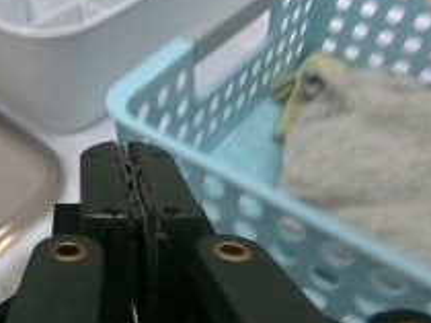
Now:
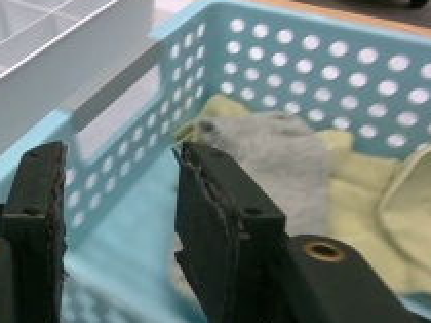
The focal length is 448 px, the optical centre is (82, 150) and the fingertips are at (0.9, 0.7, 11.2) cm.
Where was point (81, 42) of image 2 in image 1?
out of view
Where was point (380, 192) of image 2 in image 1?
out of view
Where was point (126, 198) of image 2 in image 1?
[223, 143]
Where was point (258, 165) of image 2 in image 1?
[369, 116]
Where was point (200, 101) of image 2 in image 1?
[298, 59]
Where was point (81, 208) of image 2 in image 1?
[187, 142]
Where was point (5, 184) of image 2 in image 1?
[136, 98]
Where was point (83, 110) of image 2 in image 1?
[203, 41]
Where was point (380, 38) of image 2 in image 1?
out of view
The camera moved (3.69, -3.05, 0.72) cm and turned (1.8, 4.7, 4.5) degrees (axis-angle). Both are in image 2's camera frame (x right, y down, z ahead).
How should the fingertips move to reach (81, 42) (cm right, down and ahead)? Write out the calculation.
In image 1: out of view, so can't triangulate
Depth ~ 29.1 cm
Right of the camera = (x - centre x) * depth / focal length = (81 - 82) * 29.1 / 448 = -0.1 cm
Down from the camera = (y - centre y) * depth / focal length = (42 - 150) * 29.1 / 448 = -7.0 cm
Offset = (right, down, depth) - fingertips = (-0.1, -7.0, 29.1) - (0.9, 0.7, 11.2) = (-1.0, -7.7, 17.9) cm
Would the fingertips close on that exact spot? no
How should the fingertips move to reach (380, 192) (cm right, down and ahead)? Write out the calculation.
In image 1: out of view, so can't triangulate
Depth ~ 23.5 cm
Right of the camera ~ 15.8 cm
Down from the camera ~ 2.2 cm
Offset = (right, down, depth) - fingertips = (15.8, 2.2, 23.5) - (0.9, 0.7, 11.2) = (14.9, 1.5, 12.3) cm
Would the fingertips close on that exact spot? no
